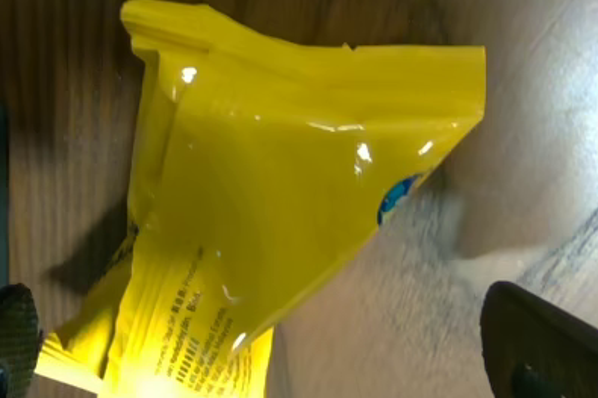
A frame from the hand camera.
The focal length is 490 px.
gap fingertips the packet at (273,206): 3 cm.
